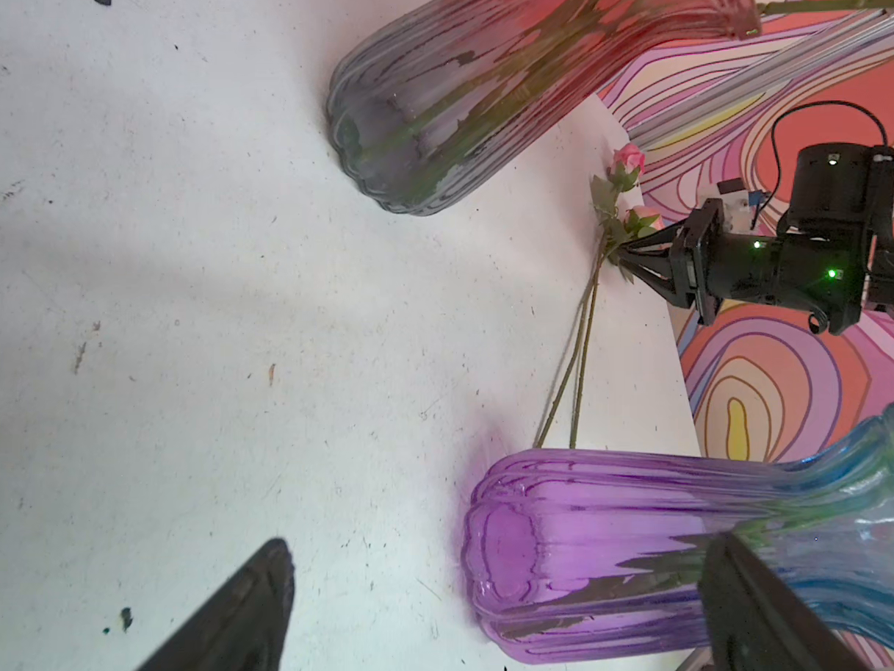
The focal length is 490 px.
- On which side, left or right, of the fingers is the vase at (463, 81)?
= left
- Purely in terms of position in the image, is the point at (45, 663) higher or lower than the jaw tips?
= lower
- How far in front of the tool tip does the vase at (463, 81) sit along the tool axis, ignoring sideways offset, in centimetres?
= 20.4
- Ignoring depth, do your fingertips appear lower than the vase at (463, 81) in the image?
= yes
